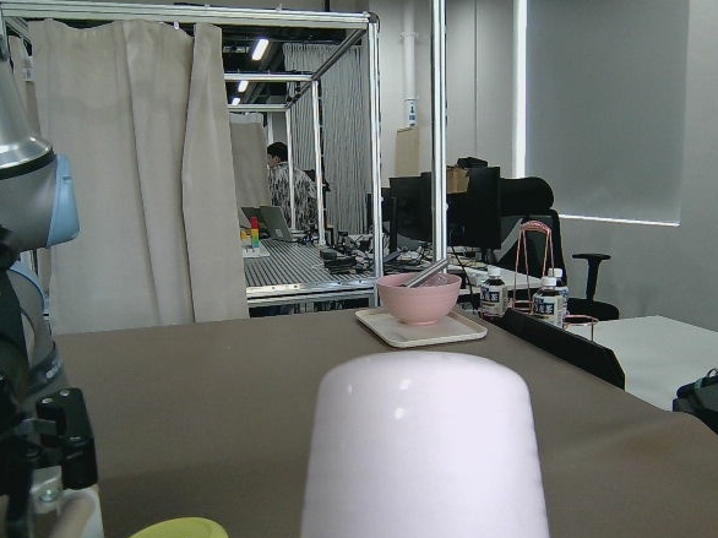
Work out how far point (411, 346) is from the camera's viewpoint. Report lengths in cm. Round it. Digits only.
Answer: 112
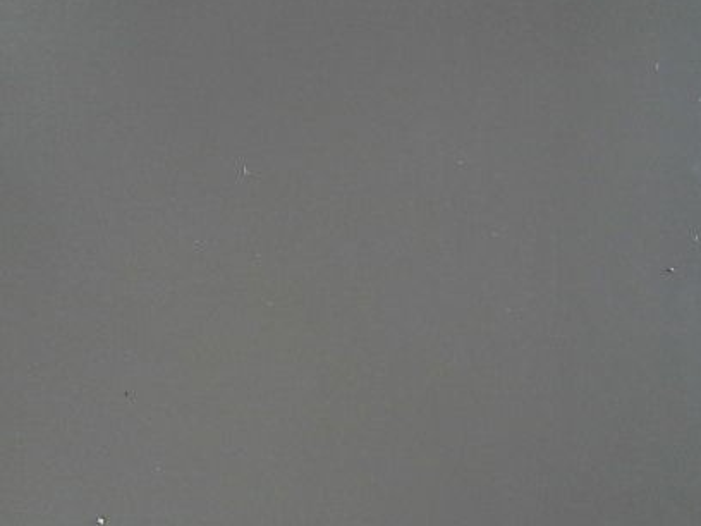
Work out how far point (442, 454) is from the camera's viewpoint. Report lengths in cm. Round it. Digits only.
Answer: 38
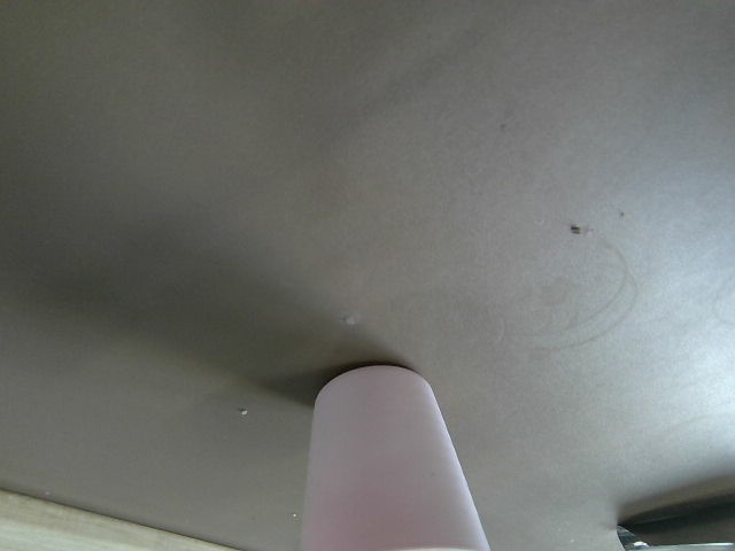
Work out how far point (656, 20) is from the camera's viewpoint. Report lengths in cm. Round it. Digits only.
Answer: 14
